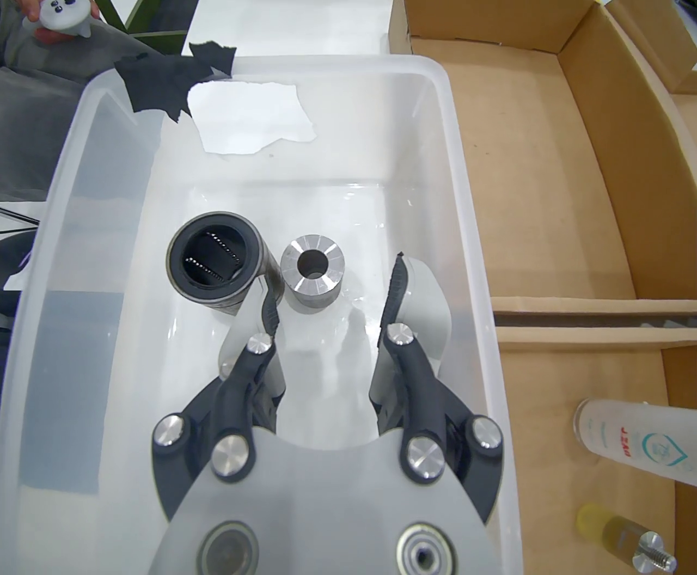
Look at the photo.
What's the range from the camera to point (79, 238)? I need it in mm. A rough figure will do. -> 125 millimetres.
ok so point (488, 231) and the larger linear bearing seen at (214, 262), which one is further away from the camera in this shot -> Point (488, 231).
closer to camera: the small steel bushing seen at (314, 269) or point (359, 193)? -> The small steel bushing seen at (314, 269).
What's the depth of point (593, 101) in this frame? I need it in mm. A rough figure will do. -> 239 millimetres.
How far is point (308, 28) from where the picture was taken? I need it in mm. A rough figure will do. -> 284 millimetres.
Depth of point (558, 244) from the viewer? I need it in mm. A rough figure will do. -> 214 millimetres.
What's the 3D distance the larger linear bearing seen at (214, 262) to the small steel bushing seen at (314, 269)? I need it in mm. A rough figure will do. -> 65 millimetres.
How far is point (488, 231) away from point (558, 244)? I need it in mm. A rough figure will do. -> 64 millimetres.
